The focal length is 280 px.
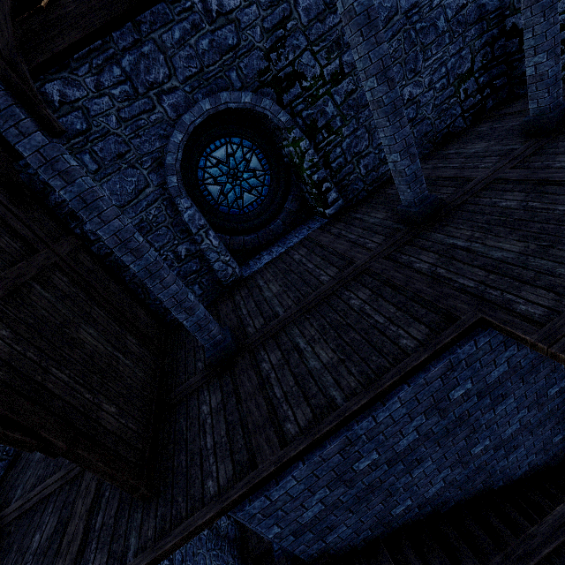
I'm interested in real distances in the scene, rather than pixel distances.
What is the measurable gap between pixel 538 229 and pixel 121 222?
19.1 ft

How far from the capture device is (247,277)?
7.74m

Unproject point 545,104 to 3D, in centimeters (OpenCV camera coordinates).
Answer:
(510, -345, 548)

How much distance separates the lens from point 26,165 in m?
5.55

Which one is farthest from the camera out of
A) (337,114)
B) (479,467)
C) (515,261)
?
(337,114)

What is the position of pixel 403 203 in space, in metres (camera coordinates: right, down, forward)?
(2.38, -1.56, 5.59)

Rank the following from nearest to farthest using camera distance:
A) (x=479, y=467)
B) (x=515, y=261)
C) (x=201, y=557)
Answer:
(x=515, y=261) < (x=479, y=467) < (x=201, y=557)

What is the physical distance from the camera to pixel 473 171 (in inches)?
234

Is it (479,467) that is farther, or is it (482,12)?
(482,12)

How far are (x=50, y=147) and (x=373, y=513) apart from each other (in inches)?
254

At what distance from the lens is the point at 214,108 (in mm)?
6086

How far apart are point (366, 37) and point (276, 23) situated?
305 cm

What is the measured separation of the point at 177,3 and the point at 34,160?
14.6 ft

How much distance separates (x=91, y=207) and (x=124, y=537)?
4.21 m

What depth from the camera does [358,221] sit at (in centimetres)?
696

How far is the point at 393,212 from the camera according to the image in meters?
6.42

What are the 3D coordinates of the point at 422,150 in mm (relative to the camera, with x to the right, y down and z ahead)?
(3982, -3756, 8039)

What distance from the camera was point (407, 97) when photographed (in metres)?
7.38

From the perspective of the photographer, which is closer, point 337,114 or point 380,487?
point 380,487

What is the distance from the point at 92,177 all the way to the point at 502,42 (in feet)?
35.4

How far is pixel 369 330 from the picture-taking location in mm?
4078

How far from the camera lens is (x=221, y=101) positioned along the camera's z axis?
239 inches

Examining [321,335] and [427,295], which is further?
[321,335]
